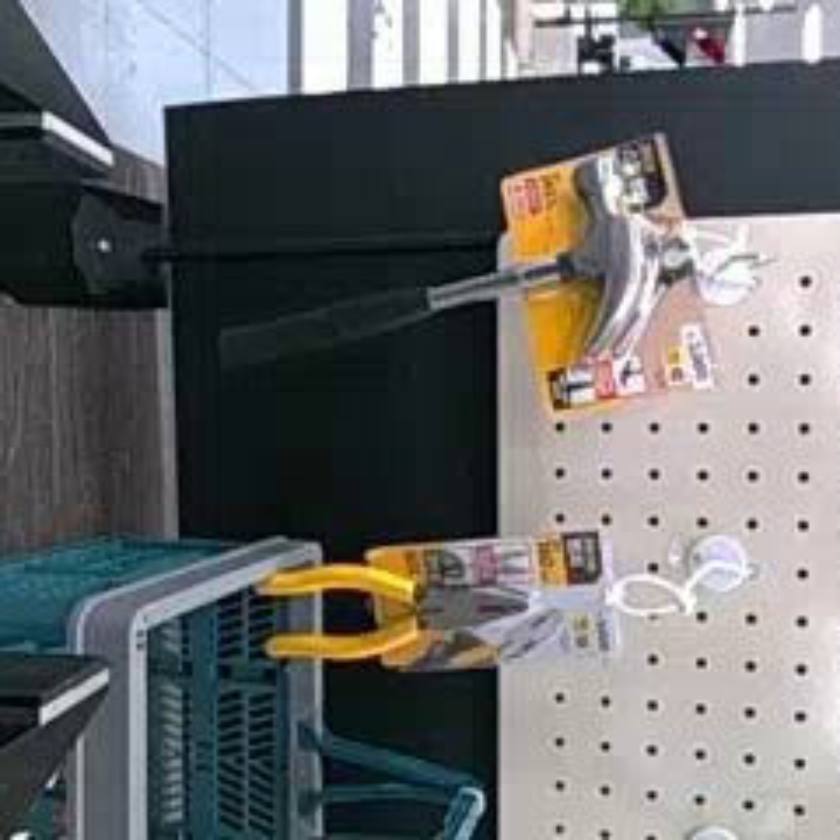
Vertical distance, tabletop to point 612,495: 337 mm
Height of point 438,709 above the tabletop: 219 mm
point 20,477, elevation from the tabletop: 0 mm
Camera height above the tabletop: 350 mm
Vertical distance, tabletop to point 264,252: 89 mm
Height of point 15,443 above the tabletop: 0 mm
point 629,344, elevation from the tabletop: 347 mm
